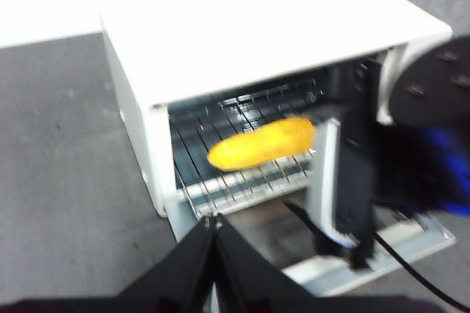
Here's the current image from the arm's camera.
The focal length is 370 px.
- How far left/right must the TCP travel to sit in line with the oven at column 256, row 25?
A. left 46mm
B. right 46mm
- B
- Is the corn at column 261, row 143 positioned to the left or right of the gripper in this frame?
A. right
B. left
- A
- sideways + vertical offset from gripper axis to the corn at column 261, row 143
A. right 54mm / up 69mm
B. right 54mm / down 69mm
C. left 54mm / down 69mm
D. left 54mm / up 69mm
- B
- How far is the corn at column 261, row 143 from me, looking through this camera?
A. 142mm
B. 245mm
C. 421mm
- C
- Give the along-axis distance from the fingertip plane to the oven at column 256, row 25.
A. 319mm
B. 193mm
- A
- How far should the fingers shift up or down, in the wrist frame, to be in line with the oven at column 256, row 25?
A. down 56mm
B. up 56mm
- B
